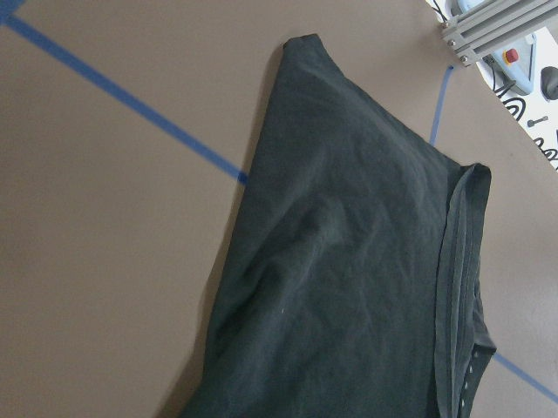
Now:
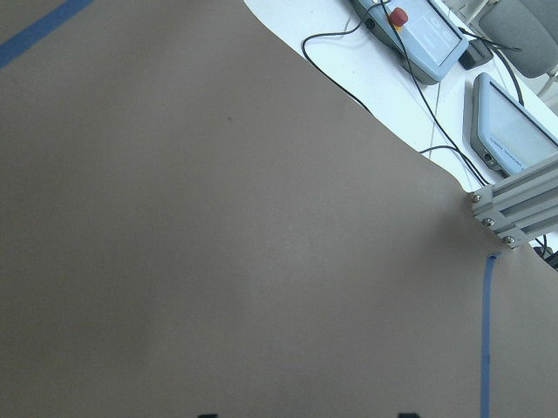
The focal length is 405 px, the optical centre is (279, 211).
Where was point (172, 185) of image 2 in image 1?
out of view
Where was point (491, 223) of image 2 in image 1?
[453, 43]
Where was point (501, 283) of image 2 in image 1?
[454, 86]
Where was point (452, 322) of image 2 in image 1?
[418, 95]
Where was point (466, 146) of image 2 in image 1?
[446, 11]
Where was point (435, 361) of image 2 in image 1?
[405, 109]
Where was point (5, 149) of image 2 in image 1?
out of view
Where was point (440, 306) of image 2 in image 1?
[412, 83]
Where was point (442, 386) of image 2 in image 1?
[407, 122]
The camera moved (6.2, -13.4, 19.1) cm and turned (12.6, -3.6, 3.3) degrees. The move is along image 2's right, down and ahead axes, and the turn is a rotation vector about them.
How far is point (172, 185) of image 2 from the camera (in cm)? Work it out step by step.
Same point in image 1: out of view, so can't triangulate
Estimated depth ~ 24.5 cm
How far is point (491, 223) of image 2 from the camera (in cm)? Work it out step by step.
Same point in image 1: (453, 43)
Lens distortion: small
With the camera's turn undone = (453, 43) rotated by (-12.6, 3.6, -3.3) degrees = (464, 127)
Parallax in y = 127 - 223 = -96 px
Pixels from centre = 127 - 211 = -84 px
Depth = (focal length * move down - pixels from centre * move ahead) / parallax = (405 * (-13.4) - (-84) * 19.1) / (-96) = (-5427 - (-1604.4)) / (-96) = -3822.6 / (-96) = 39.8 cm
